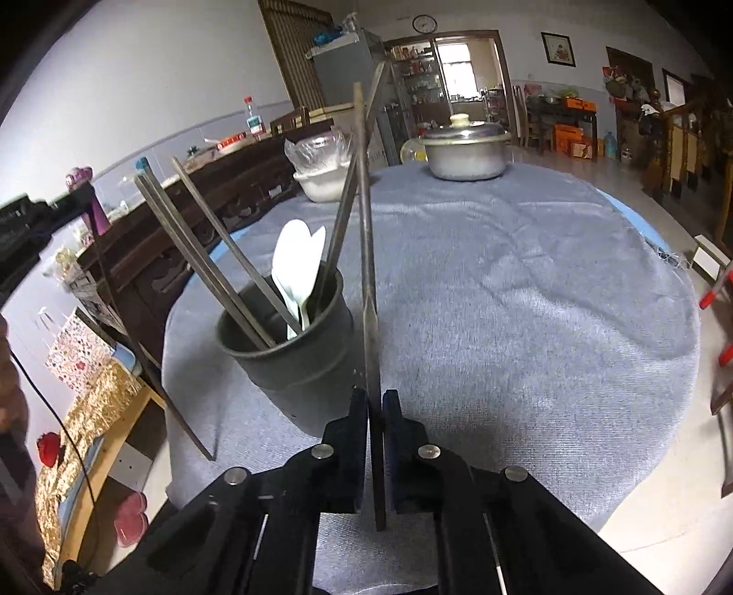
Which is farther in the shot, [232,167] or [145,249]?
[232,167]

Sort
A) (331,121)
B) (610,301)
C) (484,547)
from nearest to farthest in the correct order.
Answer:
(484,547) < (610,301) < (331,121)

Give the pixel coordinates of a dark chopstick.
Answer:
[367,229]

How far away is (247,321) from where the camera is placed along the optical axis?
15.4cm

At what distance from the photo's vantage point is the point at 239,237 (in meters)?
0.579

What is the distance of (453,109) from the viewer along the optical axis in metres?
3.623

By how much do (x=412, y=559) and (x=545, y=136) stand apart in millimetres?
4706

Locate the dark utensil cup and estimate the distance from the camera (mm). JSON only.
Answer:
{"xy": [293, 362], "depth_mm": 134}

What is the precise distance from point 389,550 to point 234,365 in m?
0.235

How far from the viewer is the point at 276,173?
28.00 inches

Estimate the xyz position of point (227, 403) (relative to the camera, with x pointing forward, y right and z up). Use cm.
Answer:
(23.8, -13.9, -7.8)

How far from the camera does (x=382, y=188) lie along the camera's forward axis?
1.928ft

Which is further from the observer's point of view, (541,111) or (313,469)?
(541,111)

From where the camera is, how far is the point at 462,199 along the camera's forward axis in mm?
442

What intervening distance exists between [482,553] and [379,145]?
288.1 cm

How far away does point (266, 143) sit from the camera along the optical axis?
644mm

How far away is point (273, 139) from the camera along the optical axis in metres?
0.663

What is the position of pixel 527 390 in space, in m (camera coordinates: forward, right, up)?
(0.178, 0.113, -0.049)

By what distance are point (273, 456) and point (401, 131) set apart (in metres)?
3.561
